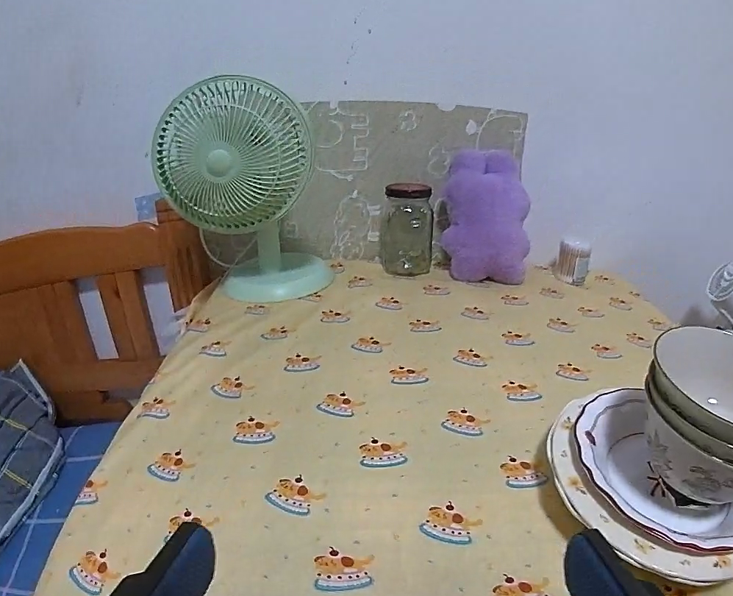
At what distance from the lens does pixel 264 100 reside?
50.3cm

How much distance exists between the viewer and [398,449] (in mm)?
355

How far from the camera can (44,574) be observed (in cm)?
22.1

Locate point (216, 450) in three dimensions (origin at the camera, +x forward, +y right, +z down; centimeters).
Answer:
(35.4, -13.0, 12.5)

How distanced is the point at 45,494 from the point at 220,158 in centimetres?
69.1

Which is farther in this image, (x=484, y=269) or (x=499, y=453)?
(x=484, y=269)

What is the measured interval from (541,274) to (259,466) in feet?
1.97

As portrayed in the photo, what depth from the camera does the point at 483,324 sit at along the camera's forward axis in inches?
22.34

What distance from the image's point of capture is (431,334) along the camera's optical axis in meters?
0.54

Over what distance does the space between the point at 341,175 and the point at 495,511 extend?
60.7cm

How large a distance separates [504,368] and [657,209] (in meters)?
0.58

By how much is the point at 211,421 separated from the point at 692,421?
38.6 centimetres

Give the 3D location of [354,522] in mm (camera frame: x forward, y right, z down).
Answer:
(285, -10, 154)

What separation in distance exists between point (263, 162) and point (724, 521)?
58.2 cm

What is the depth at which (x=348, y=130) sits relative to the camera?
728mm

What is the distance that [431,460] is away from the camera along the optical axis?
1.121ft

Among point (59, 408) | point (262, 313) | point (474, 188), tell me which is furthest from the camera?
point (59, 408)

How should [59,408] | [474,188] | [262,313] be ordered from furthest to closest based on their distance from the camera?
1. [59,408]
2. [474,188]
3. [262,313]

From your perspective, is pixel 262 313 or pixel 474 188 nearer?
pixel 262 313

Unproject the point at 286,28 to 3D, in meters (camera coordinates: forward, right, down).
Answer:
(0.654, -0.134, -0.460)

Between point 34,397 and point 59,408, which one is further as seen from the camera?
point 59,408

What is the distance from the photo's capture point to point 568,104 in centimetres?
69.6

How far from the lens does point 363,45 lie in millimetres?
669
